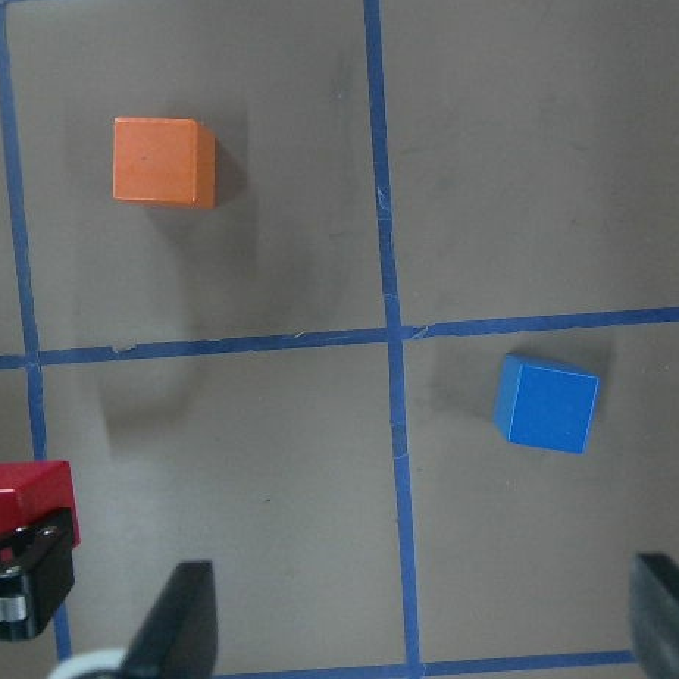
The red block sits 26 centimeters from the gripper's fingertips.
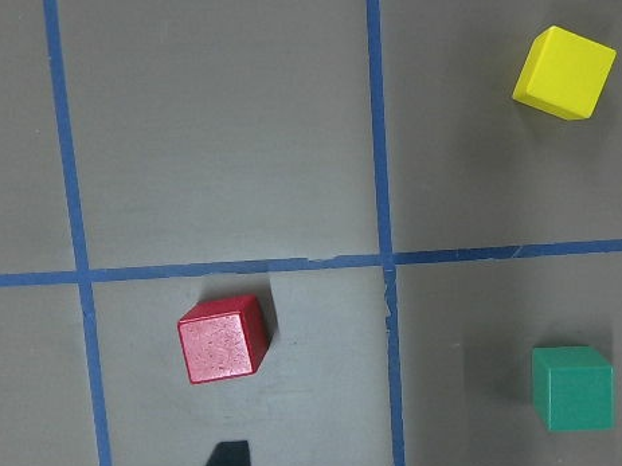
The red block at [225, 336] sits 32 centimeters from the gripper's fingertips.
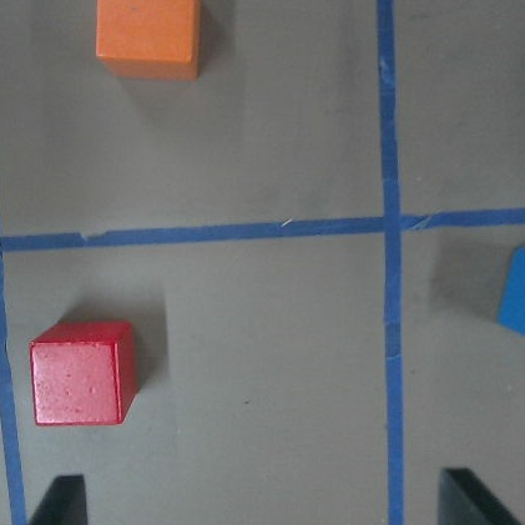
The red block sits 18 centimeters from the gripper's fingertips.
